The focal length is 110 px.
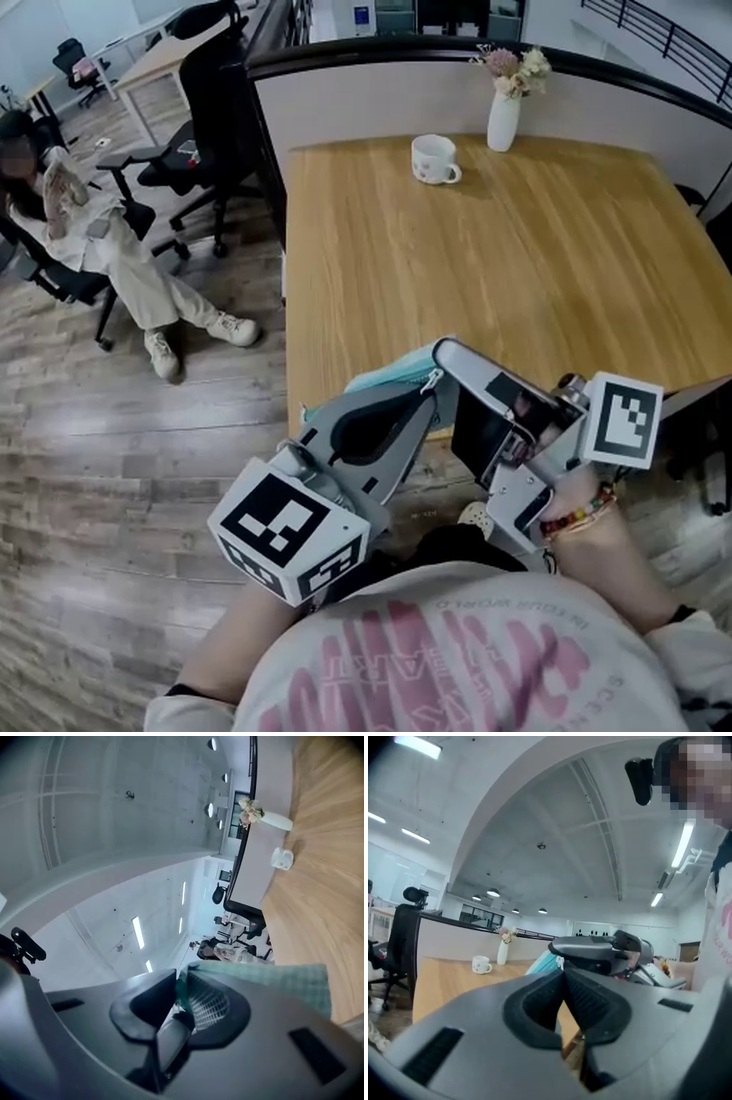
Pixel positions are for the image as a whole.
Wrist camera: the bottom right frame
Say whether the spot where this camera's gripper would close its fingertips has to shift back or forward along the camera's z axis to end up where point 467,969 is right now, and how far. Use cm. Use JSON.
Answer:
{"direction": "forward", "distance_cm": 44.2}

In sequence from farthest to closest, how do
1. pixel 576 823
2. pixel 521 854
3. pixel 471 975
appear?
pixel 521 854 > pixel 576 823 > pixel 471 975

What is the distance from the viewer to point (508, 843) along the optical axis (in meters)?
2.777

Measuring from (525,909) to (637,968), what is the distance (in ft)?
21.732

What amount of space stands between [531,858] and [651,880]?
4.262 m

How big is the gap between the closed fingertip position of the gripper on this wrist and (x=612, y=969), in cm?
7.5

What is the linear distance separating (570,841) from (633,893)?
3.534 meters

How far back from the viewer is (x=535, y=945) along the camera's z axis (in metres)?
1.217

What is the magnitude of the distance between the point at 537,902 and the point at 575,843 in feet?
14.221

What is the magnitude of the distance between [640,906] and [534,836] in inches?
210.08

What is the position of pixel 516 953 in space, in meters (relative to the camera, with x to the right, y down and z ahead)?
(-0.334, 0.350, 1.012)

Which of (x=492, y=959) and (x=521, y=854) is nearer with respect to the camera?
(x=492, y=959)

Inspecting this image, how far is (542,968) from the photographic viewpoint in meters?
0.125

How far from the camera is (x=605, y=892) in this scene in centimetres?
447.2

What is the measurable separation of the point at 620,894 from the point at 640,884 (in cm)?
100.4

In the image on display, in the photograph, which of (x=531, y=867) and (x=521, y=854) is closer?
(x=521, y=854)

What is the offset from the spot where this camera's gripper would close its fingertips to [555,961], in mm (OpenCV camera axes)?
(-13, 0, 16)

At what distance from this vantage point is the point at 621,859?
2.362 meters

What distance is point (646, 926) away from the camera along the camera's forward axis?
12.638 feet

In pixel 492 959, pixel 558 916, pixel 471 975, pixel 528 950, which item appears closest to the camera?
pixel 471 975

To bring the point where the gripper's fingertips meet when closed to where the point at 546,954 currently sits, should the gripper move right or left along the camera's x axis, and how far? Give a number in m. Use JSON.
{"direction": "left", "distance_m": 0.025}

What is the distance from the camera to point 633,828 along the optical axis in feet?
4.888

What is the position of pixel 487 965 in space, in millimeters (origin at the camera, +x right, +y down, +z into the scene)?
(-379, 280, 573)

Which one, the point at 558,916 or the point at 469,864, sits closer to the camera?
the point at 469,864

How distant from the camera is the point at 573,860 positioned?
3063mm

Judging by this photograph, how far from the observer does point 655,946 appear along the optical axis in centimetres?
344.3

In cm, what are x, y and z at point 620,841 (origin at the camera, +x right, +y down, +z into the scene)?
(159.2, -180.7, 186.5)
